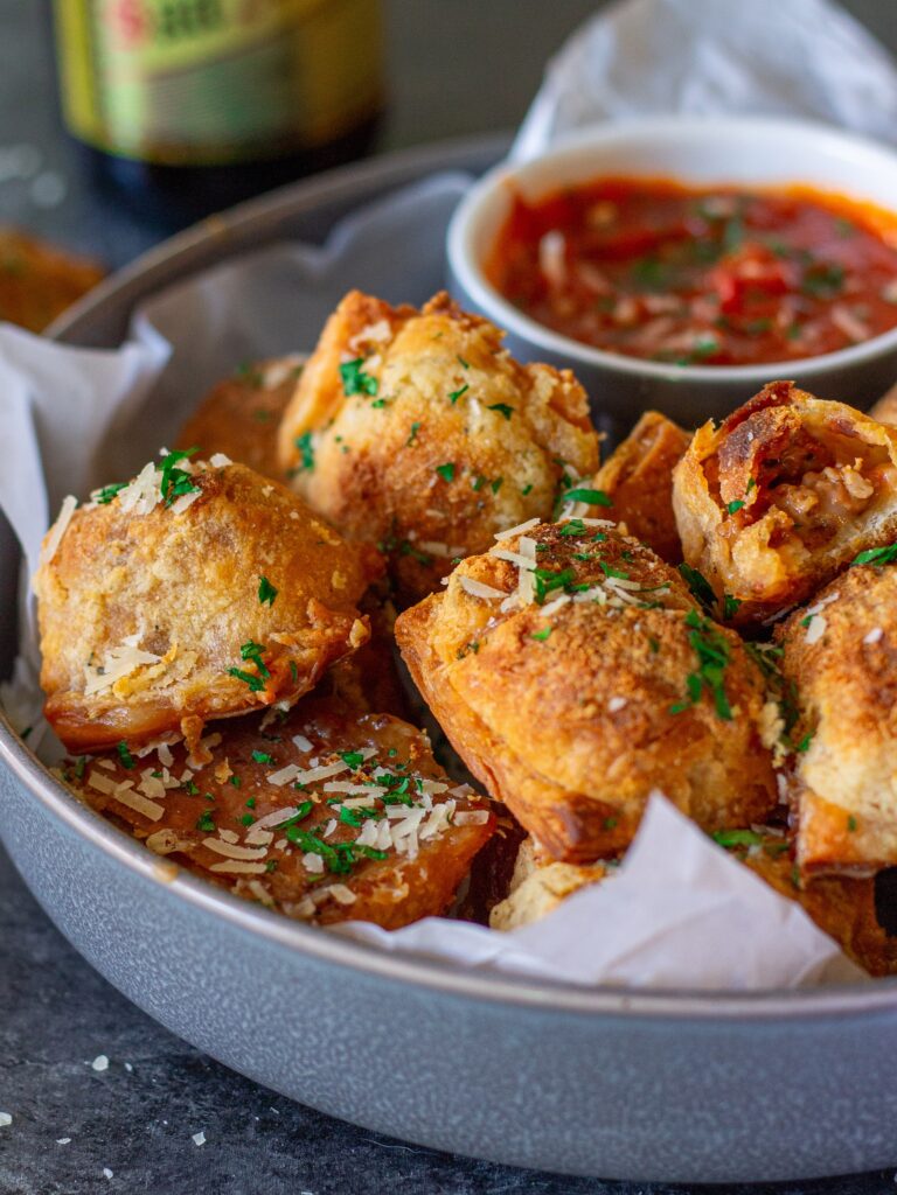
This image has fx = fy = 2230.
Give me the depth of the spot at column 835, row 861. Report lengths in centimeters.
24.1 cm.
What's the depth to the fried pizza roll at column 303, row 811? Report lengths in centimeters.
26.2 cm.
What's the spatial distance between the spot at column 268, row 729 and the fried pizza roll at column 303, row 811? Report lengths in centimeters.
1.5 cm.
